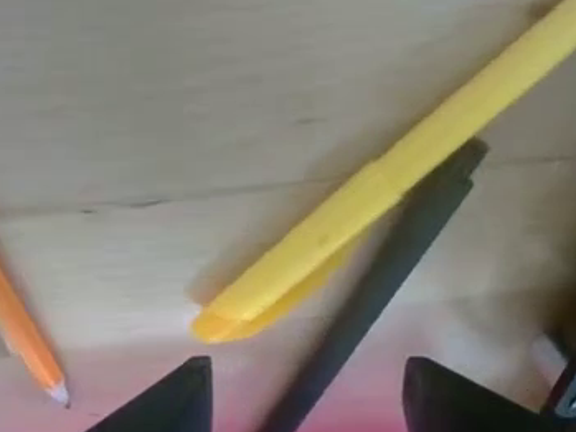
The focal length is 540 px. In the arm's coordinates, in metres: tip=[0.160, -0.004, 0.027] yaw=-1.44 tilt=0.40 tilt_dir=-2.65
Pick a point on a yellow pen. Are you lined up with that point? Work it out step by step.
Yellow pen: pixel (292, 269)
Where the gripper would land: (280, 269)
Error right in the picture ≈ 0.003 m
Error up in the picture ≈ 0.001 m
Picture right, in the arm's axes = (cos(yaw), sin(yaw)) = (cos(-1.44), sin(-1.44)) = (0.130, -0.991)
Picture up, in the arm's axes = (-sin(yaw), cos(yaw)) = (0.991, 0.130)
Move = error right × picture right + error up × picture up = 0.003 × (0.130, -0.991) + 0.001 × (0.991, 0.130) = (0.001, -0.003) m
New position = tip + move = (0.160, -0.004) + (0.001, -0.003) = (0.161, -0.007) m
Length of the move = √(0.001² + (-0.003)²) = 0.003 m
Lined up (within 0.02 m)? 0.003 < 0.02, so yes
